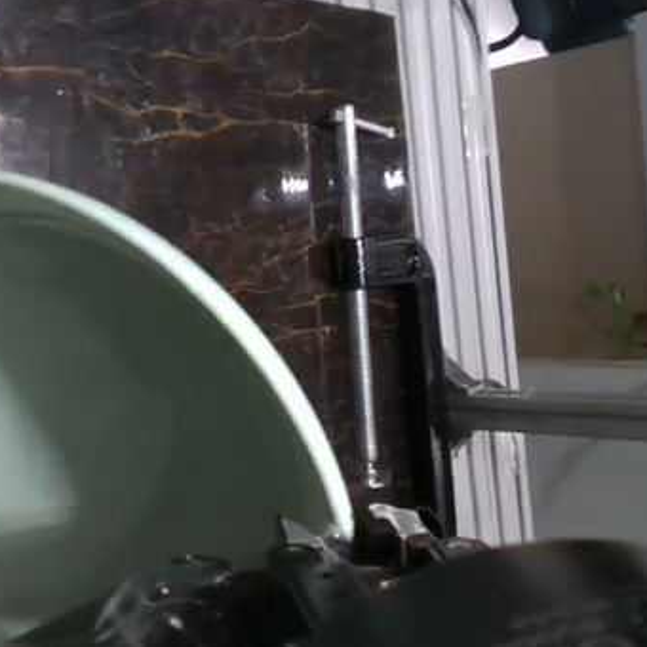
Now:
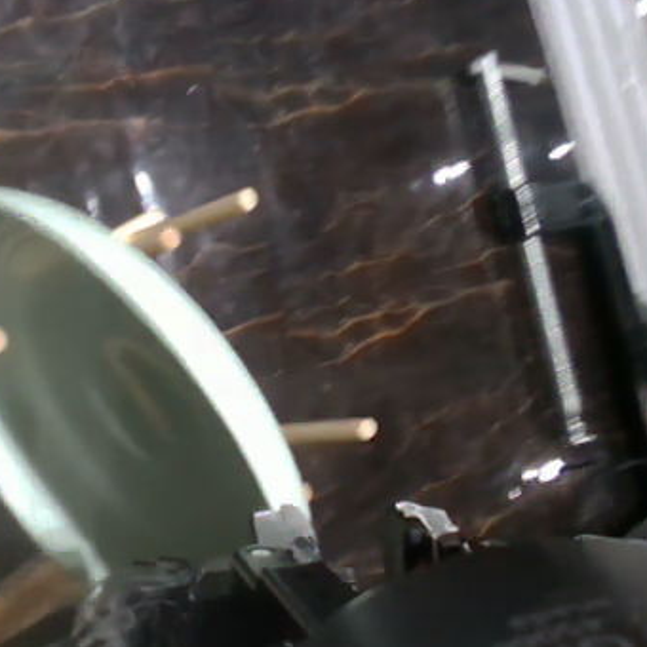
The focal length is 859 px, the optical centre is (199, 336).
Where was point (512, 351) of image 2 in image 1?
[328, 393]
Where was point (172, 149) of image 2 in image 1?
[31, 151]
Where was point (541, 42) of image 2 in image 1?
[402, 101]
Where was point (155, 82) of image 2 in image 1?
[22, 78]
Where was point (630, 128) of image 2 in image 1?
[461, 194]
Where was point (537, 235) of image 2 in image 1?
[364, 288]
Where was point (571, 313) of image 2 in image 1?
[384, 363]
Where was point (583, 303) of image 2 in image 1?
[395, 355]
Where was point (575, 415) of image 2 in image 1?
[373, 460]
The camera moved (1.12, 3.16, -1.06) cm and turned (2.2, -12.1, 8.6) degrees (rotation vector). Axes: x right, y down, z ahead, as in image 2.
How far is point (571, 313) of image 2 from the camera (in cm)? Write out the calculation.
Same point in image 1: (384, 363)
Lens distortion: small
Corrected for the turn = (384, 363) rotated by (-2.2, 12.1, -8.6) degrees = (591, 355)
Disparity in y = 355 - 313 = 42 px
Pixels from centre = 355 - 336 = 19 px
Depth = (focal length * move down - pixels from centre * move ahead) / disparity = (859 * 3.16 - 19 * (-1.06)) / 42 = (2714.44 - (-20.14)) / 42 = 2734.58 / 42 = 65.1 cm
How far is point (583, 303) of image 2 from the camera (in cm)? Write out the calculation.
Same point in image 1: (395, 355)
Lens distortion: small
Corrected for the turn = (395, 355) rotated by (-2.2, 12.1, -8.6) degrees = (602, 345)
Disparity in y = 345 - 303 = 42 px
Pixels from centre = 345 - 336 = 9 px
Depth = (focal length * move down - pixels from centre * move ahead) / disparity = (859 * 3.16 - 9 * (-1.06)) / 42 = (2714.44 - (-9.54)) / 42 = 2723.98 / 42 = 64.9 cm
